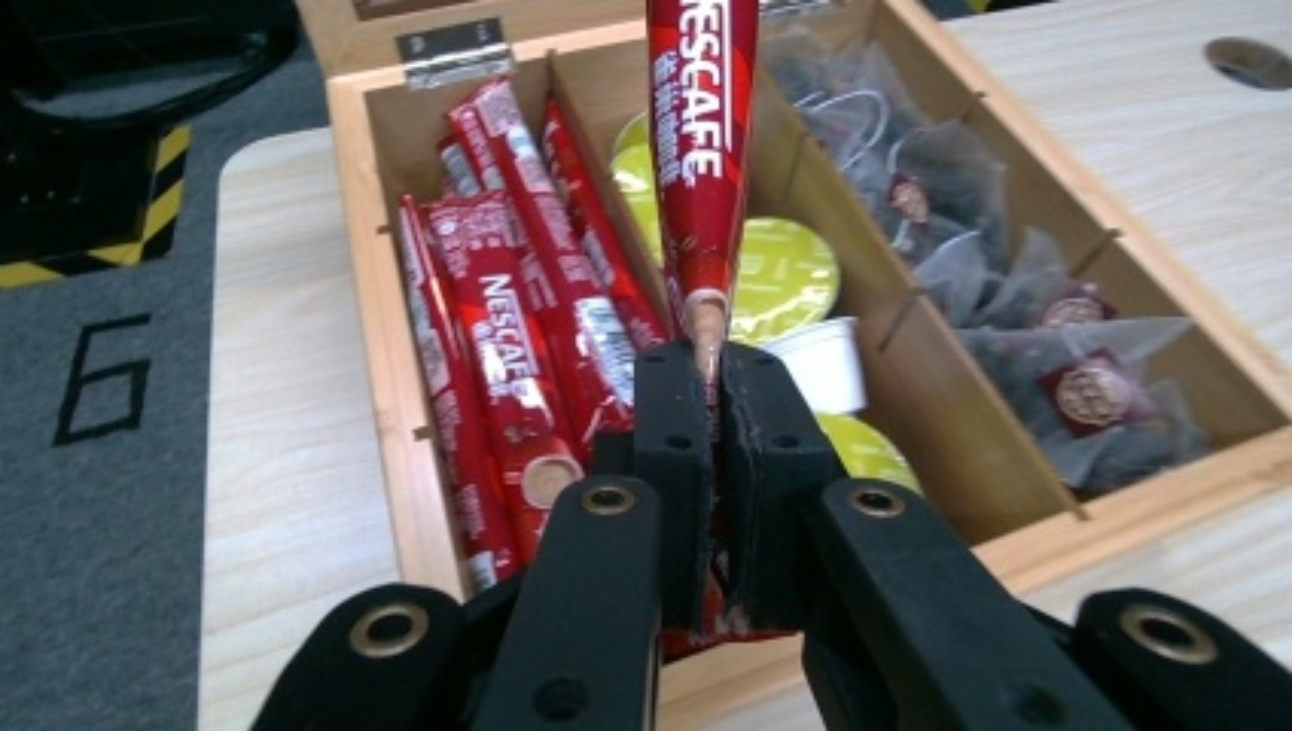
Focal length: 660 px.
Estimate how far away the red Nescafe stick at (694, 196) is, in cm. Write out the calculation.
Physical span ≈ 1.5 cm
Edge pixels: (659, 196), (745, 196)
Span in the image = 745 − 659 = 86 px
Distance from the camera = focal length × physical span ÷ span in the image = 660 × 1.5 ÷ 86 = 11.5 cm
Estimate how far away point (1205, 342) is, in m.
0.179
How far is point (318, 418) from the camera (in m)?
0.243
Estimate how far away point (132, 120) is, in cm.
118.4
